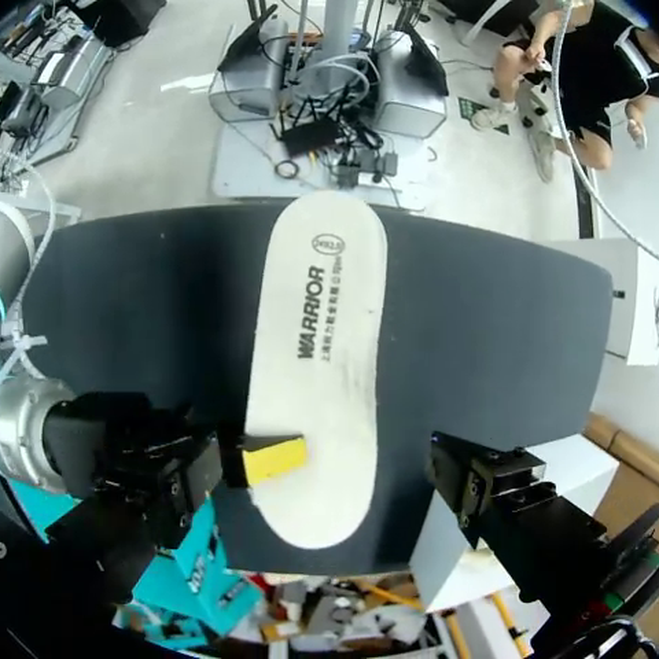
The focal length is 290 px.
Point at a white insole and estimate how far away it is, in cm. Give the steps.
Pixel: (321, 298)
Endpoints: (252, 367), (374, 372)
Size in pixels = √((374 - 252)² + (372 - 367)²) = 122 px
Actual size ≈ 6.9 cm
Depth = focal length · actual size / size in pixels = 290 · 6.9 / 122 = 16.4 cm
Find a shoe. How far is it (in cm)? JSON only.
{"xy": [489, 117], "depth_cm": 89.5}
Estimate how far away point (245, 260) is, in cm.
34.2
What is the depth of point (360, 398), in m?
0.166
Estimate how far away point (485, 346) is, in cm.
37.7
